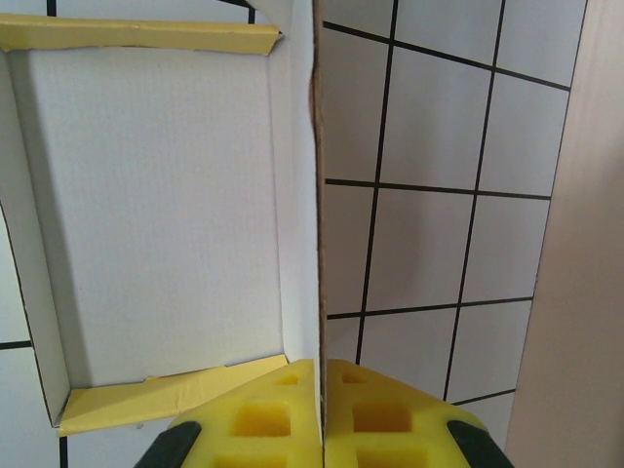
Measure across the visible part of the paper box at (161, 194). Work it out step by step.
Actual size ≈ 20.3 cm
Endpoints: (152, 22), (172, 373)
Apparent size = √((172 - 152)² + (373 - 22)²) = 352 px
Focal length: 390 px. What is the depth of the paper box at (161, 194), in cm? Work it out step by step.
Depth = focal length · actual size / apparent size = 390 · 20.3 / 352 = 22.5 cm
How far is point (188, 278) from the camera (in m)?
0.239
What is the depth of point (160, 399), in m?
0.227
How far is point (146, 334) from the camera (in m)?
0.235
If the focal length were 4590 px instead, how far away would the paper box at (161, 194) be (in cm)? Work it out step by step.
Depth = focal length · actual size / apparent size = 4590 · 20.3 / 352 = 264.7 cm
